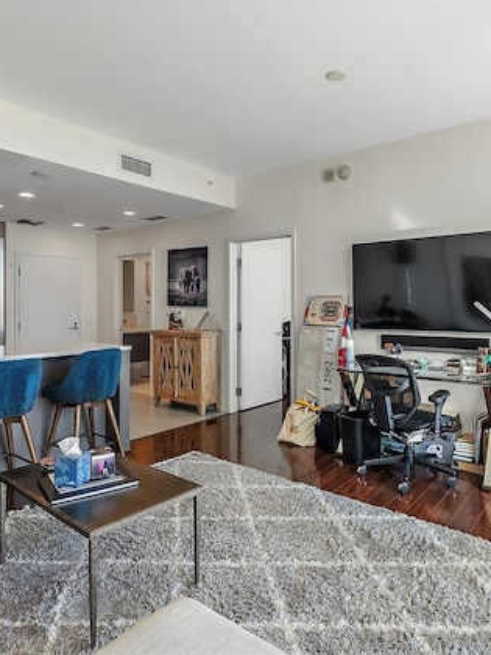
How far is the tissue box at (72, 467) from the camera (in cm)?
197.8
